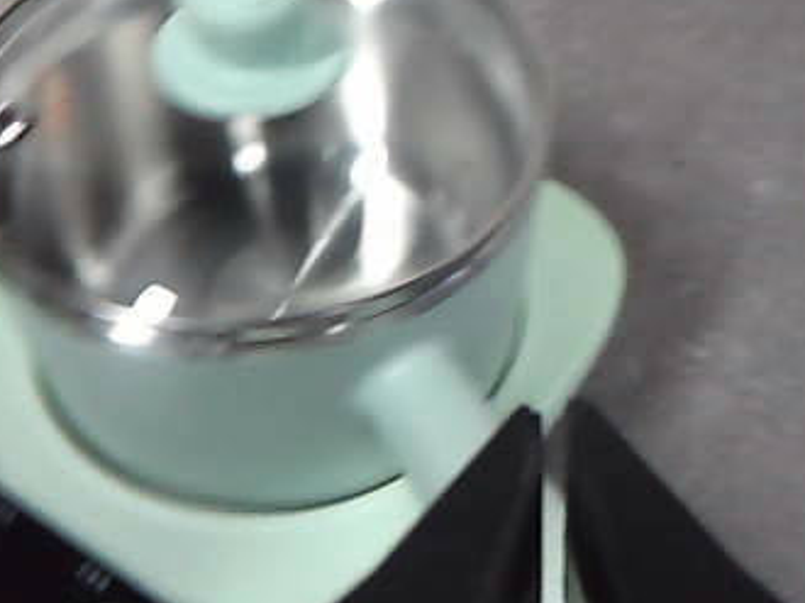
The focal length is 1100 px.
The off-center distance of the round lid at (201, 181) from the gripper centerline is 4.1 inches left.
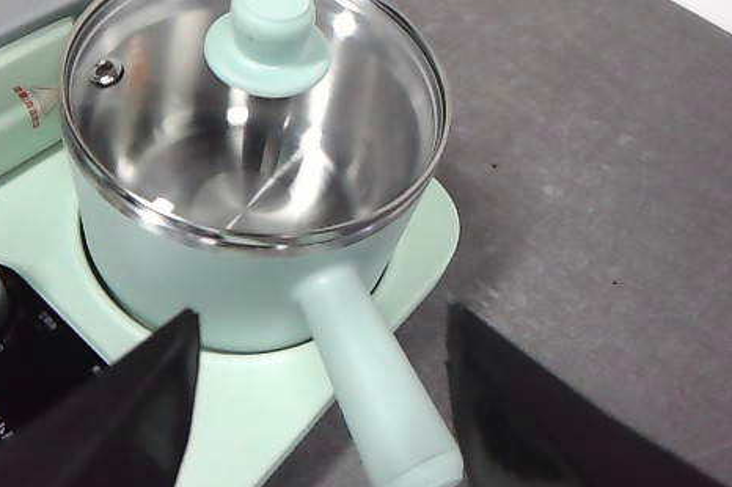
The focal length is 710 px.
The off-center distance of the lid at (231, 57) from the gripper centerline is 1.4 inches left.
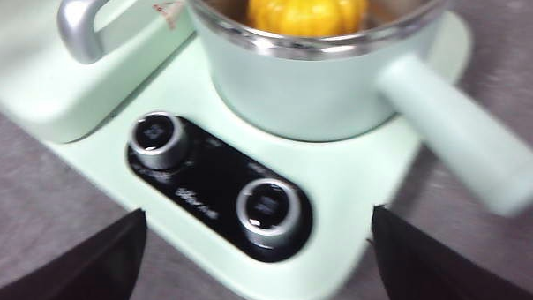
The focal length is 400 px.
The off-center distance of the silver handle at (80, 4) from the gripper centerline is 4.3 inches left.
